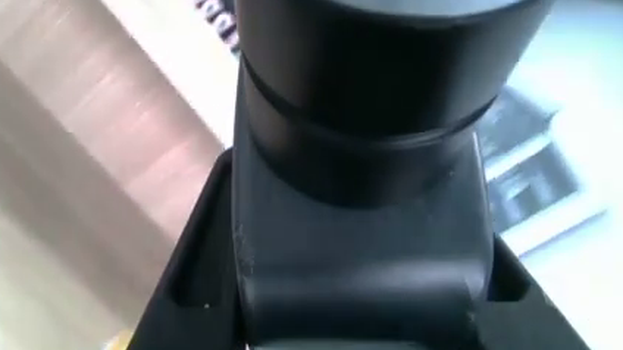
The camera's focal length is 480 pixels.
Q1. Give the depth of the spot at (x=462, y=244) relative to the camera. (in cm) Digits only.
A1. 7.4

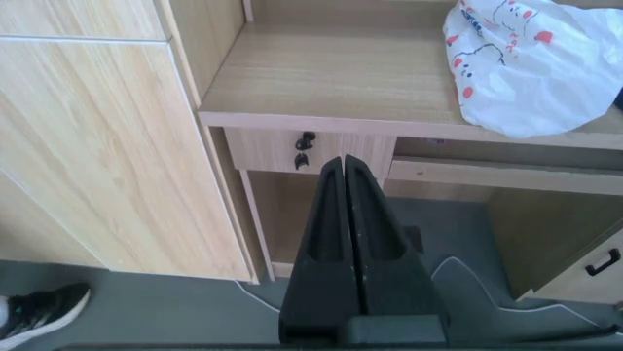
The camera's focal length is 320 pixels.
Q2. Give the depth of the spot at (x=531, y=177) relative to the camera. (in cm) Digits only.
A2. 54.5

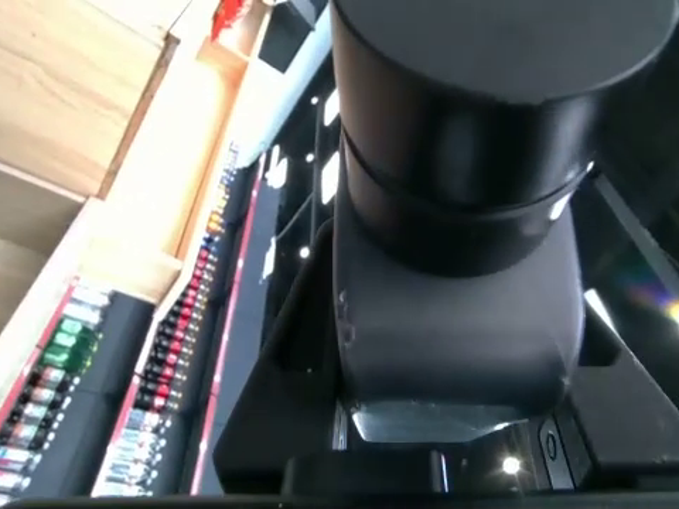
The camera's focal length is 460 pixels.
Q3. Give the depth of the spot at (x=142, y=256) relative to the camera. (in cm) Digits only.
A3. 88.7

